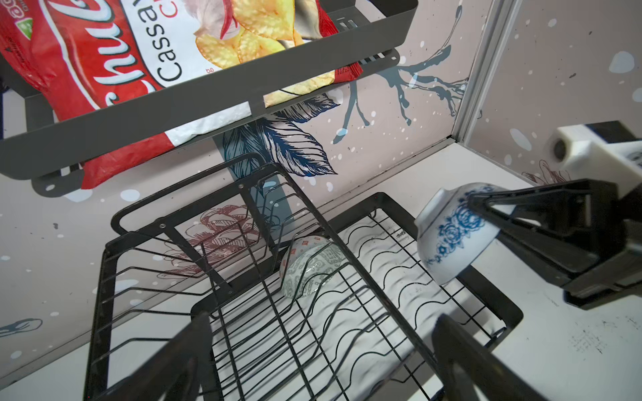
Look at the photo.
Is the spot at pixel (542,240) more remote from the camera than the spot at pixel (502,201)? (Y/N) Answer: N
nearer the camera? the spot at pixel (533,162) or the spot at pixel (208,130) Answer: the spot at pixel (208,130)
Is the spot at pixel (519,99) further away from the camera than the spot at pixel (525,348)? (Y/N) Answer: Y
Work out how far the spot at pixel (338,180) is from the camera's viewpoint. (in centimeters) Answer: about 58.6 centimeters
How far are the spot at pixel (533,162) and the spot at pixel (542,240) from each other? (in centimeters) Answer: about 57.1 centimeters
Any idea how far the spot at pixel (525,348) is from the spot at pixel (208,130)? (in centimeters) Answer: about 50.9 centimeters
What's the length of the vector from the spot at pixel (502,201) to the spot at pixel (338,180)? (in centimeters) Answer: about 41.1 centimeters
